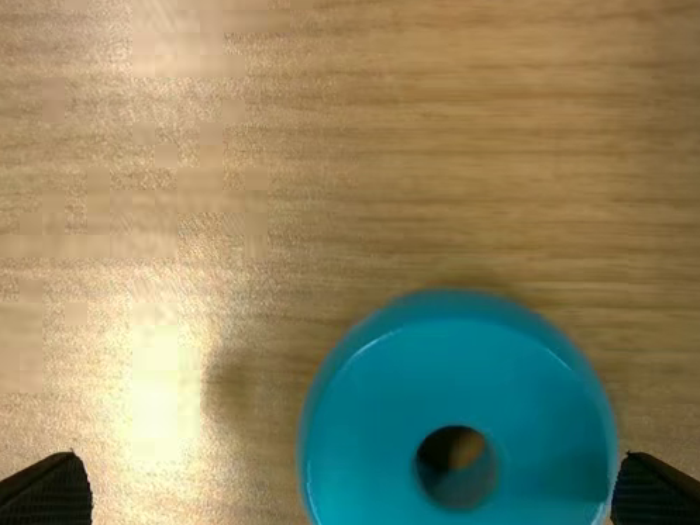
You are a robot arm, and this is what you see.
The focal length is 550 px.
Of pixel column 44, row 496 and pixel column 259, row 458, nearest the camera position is pixel column 44, row 496.
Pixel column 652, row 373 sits 114 mm from the camera.
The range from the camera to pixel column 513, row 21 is 112 mm.
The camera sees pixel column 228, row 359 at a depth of 121 mm.
